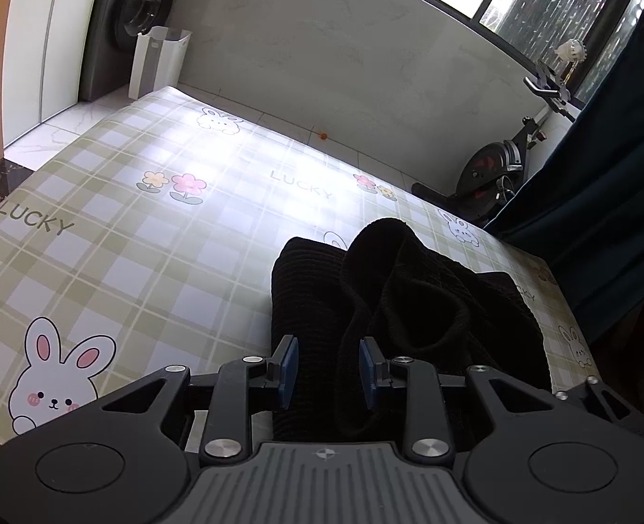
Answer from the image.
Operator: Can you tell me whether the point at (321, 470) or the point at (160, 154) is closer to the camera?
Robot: point at (321, 470)
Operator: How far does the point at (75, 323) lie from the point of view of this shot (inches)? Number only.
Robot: 8.9
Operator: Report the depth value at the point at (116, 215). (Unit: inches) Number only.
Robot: 12.4
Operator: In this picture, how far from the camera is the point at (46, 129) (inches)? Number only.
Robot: 41.7
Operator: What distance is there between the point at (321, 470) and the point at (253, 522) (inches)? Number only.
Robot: 0.6
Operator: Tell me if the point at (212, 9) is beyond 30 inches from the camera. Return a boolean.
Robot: True
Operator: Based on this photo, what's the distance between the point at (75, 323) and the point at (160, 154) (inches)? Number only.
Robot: 10.5
